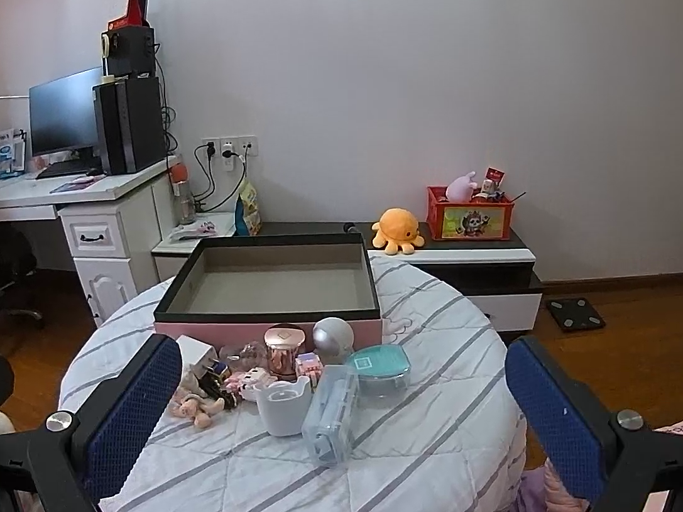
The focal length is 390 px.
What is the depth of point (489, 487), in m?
0.267
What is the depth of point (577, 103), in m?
1.451
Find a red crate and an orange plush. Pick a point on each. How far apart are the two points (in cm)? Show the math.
Red crate: at (482, 220), depth: about 144.1 cm
Orange plush: at (395, 228), depth: about 138.6 cm
Gap in the image plane: about 35.5 cm
Depth gap = 144.1 - 138.6 = 5.5 cm
Straight-line distance = sqrt(gap in the image plane^2 + depth gap^2) = sqrt(35.5^2 + 5.5^2) = 35.9 cm
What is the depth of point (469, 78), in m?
1.458
